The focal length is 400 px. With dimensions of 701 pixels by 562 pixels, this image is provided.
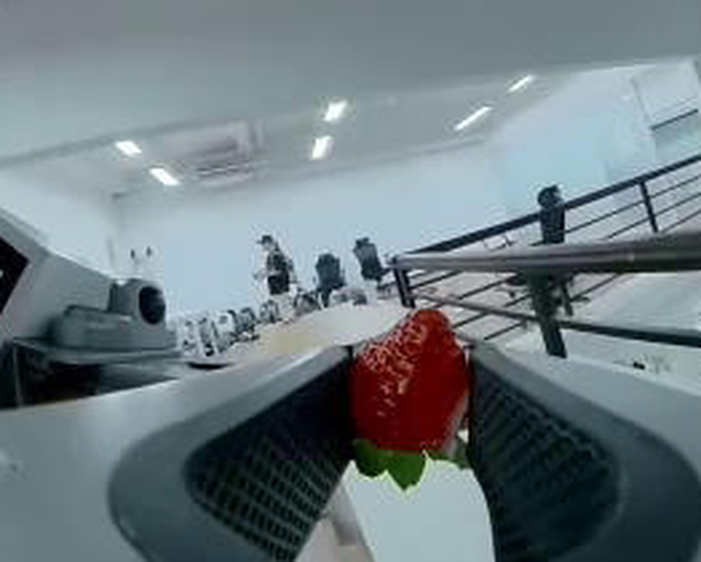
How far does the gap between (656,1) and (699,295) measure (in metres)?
3.28

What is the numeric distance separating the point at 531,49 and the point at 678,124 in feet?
11.37

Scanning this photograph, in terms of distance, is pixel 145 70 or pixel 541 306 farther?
pixel 145 70

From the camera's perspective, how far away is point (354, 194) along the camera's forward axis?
296.98 inches

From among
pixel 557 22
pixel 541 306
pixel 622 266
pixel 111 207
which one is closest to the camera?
pixel 622 266

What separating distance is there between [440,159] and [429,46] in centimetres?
523.1

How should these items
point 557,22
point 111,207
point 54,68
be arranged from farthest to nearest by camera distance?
point 111,207, point 557,22, point 54,68

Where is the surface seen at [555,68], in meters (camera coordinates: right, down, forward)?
(1.764, -1.768, 2.854)

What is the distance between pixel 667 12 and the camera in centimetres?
299.6

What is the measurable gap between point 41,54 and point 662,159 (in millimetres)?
7075

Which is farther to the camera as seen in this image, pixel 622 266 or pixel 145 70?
pixel 145 70

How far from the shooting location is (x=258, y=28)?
2.39 m

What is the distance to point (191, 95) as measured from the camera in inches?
94.07

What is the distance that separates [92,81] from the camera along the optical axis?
226.0 cm

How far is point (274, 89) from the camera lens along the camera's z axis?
8.150ft

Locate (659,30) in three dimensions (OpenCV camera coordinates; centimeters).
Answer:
(335.8, -252.8, 301.2)

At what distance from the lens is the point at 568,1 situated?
9.029ft

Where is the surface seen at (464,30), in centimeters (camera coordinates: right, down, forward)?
(86.4, -192.1, 264.4)

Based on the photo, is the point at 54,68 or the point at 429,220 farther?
the point at 429,220

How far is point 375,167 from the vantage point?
24.618ft

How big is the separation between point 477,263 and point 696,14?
500.0 centimetres

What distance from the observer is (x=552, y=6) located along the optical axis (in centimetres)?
273.4

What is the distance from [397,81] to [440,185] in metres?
5.32
